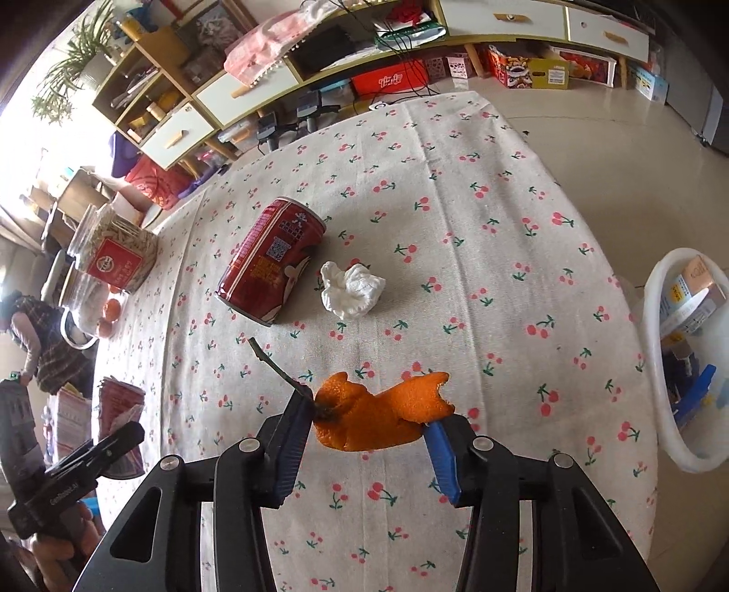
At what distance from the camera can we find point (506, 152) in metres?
0.193

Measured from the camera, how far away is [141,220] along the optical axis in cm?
138.4

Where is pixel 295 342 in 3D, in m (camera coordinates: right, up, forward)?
(-0.051, -0.016, 0.197)

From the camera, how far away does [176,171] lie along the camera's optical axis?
1.049 metres

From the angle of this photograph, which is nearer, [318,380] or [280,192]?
[318,380]

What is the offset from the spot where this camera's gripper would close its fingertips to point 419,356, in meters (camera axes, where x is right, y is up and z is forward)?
(0.030, 0.016, 0.032)

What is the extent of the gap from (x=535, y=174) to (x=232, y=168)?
124.9cm

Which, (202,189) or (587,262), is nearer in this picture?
(587,262)

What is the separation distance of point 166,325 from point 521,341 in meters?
0.339

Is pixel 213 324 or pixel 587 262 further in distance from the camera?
pixel 213 324

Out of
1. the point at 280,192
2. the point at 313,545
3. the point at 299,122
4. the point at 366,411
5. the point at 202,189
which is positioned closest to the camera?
the point at 366,411

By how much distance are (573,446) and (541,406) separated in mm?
33

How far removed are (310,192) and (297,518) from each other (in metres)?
0.273

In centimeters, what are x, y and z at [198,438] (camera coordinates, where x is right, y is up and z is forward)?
(-15.1, -10.6, 20.4)

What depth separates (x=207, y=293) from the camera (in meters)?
0.256

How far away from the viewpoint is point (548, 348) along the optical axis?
0.446ft

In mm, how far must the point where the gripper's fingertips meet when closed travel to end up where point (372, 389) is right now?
37

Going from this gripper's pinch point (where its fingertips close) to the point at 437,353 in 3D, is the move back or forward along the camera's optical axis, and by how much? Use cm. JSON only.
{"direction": "forward", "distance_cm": 2.9}

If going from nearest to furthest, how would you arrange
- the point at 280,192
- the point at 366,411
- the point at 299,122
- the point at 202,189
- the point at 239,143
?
the point at 366,411
the point at 280,192
the point at 299,122
the point at 239,143
the point at 202,189

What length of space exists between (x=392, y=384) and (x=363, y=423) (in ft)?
0.220

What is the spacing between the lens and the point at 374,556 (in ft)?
0.417

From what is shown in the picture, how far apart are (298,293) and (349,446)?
5.46 inches

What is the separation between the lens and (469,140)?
8.02 inches

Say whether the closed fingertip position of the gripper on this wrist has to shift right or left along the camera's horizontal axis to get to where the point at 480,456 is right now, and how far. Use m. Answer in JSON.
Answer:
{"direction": "right", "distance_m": 0.031}

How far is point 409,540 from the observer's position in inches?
4.92

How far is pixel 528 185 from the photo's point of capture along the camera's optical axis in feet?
0.576

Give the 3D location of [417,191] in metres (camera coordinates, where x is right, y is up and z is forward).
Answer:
(0.040, 0.101, 0.201)
